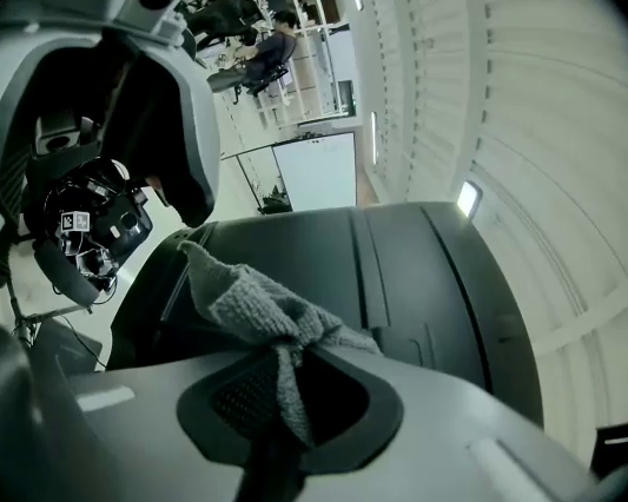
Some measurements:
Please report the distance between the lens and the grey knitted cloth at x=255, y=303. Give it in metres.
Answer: 0.094 metres.
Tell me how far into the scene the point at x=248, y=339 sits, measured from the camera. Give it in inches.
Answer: 3.6 inches.
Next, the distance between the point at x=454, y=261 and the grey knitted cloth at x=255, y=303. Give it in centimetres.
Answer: 29.1 centimetres.
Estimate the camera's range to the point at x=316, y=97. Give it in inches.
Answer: 129.6 inches.
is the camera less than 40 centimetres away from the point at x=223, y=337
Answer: Yes.
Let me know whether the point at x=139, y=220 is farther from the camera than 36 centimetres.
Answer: Yes.
